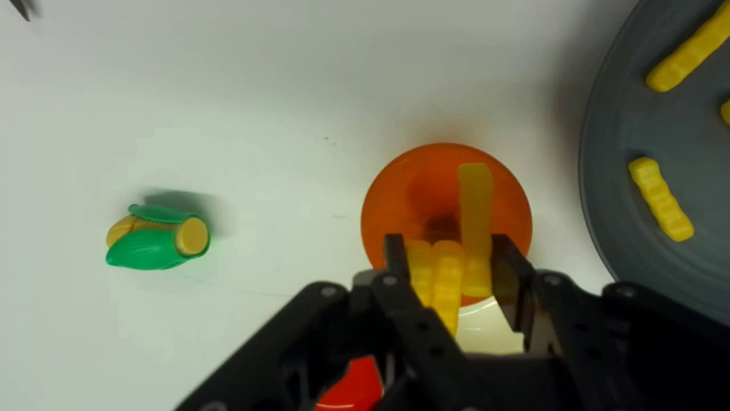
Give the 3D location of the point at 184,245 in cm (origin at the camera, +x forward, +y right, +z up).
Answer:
(27.8, -12.1, -2.5)

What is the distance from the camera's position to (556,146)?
0.812 feet

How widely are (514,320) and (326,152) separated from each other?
172mm

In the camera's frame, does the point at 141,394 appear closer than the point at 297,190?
No

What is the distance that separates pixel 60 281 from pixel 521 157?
382 millimetres

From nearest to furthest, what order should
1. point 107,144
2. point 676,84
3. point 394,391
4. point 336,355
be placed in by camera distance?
point 394,391 < point 336,355 < point 676,84 < point 107,144

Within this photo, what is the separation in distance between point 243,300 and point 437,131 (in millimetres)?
196

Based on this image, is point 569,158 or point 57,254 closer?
point 569,158

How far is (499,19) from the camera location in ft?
0.76

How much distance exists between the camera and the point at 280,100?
0.886 feet

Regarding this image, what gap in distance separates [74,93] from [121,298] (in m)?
0.17

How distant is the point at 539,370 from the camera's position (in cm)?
9.2

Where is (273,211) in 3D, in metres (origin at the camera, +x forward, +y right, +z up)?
(0.297, -0.067, -0.003)

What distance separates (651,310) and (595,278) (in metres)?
0.17

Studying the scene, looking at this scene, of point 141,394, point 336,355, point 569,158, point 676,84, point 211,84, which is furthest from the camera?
point 141,394

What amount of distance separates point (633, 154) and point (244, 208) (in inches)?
9.75

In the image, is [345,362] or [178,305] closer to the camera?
[345,362]

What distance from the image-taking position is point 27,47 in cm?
29.3

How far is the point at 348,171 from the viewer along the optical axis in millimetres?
277

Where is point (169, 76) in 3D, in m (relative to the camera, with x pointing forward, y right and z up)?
(0.280, -0.132, 0.087)

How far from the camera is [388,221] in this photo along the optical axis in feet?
0.65

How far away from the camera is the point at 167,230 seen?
27.8 cm

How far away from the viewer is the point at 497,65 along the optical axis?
0.786 ft
